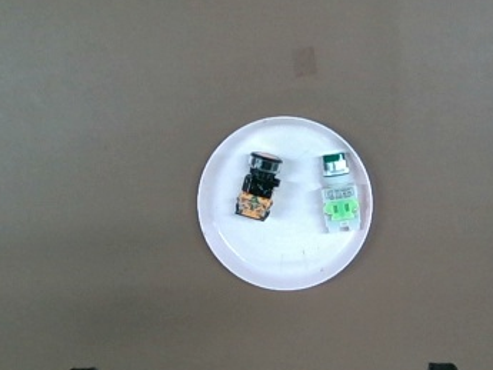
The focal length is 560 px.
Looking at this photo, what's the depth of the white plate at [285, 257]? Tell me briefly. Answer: 603 millimeters or so.
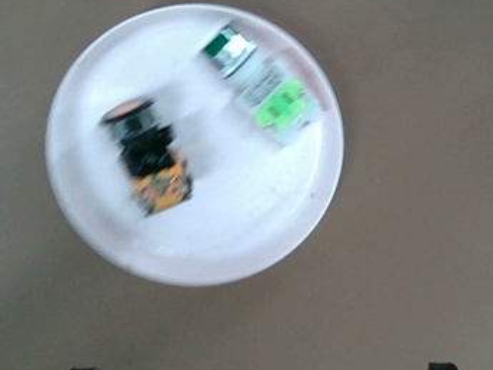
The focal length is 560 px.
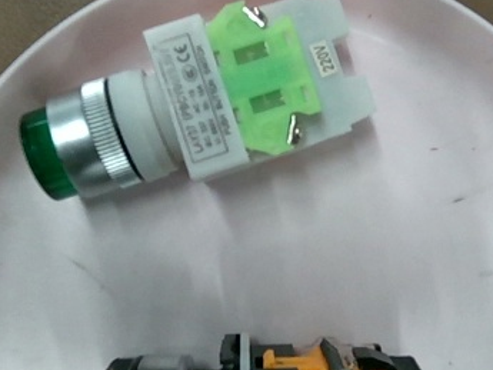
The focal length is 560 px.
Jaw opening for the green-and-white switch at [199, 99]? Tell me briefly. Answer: It's about 37 millimeters across.
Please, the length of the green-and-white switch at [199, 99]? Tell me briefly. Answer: I'd guess 78 millimeters.
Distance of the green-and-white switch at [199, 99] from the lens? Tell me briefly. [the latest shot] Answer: Close to 128 millimeters.
